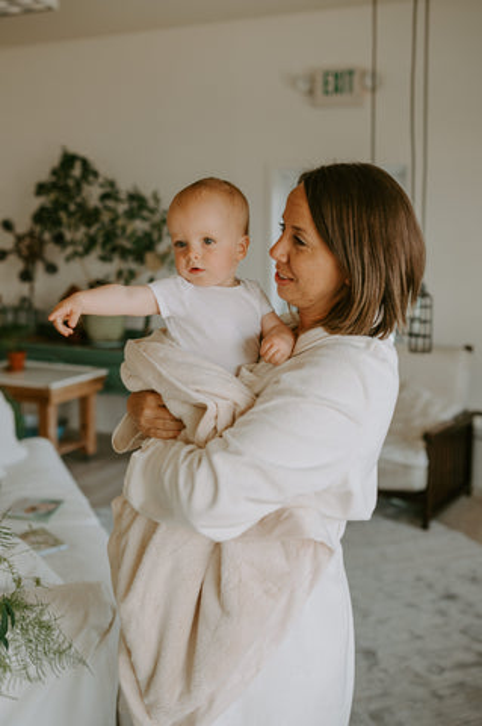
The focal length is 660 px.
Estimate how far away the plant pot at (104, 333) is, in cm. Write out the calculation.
Edge pixels: (85, 329), (124, 329)
True size ≈ 30.0 cm
Apparent size = 124 - 85 = 39 px
Distance from the camera = focal length · true size / apparent size = 660 · 30.0 / 39 = 507.7 cm
